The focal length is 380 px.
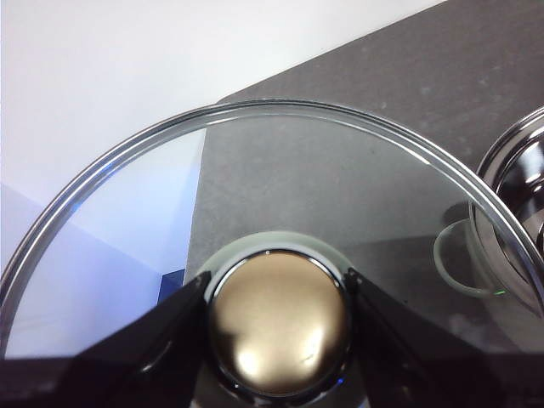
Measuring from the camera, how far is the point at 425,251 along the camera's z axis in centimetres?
47.9

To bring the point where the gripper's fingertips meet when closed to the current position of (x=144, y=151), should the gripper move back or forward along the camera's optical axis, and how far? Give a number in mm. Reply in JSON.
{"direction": "forward", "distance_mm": 36}

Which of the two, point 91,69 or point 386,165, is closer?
point 386,165

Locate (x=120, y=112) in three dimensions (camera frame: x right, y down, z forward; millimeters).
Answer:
(-362, -211, 889)

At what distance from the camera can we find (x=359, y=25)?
2.486 feet

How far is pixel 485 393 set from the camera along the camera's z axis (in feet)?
0.185

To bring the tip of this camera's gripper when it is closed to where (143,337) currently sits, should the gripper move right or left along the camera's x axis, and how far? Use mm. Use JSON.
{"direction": "left", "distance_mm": 30}

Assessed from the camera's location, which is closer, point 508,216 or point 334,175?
point 508,216

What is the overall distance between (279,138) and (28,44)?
51.6 cm

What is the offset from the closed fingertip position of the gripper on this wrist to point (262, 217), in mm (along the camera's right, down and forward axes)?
(-27, -5, 516)

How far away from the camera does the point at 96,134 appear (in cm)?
93.2

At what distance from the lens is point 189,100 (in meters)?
0.881

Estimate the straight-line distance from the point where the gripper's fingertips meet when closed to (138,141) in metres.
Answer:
0.086

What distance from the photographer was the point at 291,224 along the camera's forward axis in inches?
24.01

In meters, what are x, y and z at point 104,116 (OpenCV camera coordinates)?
(-0.400, -0.202, 0.894)

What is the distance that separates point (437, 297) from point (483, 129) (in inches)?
10.04

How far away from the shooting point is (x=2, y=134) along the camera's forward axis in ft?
2.997

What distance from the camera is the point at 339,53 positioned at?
2.578 feet

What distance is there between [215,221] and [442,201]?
38.0cm

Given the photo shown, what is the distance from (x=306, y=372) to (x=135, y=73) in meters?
0.841

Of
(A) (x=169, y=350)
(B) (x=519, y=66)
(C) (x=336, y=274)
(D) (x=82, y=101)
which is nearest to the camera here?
(A) (x=169, y=350)

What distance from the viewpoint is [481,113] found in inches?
21.91

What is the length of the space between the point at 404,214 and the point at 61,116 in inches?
31.02

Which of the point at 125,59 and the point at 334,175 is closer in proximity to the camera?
the point at 334,175

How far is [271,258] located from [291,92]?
0.726 m

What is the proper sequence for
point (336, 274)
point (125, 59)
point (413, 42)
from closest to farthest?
1. point (336, 274)
2. point (413, 42)
3. point (125, 59)

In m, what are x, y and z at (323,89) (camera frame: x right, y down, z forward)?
(0.088, -0.223, 0.750)
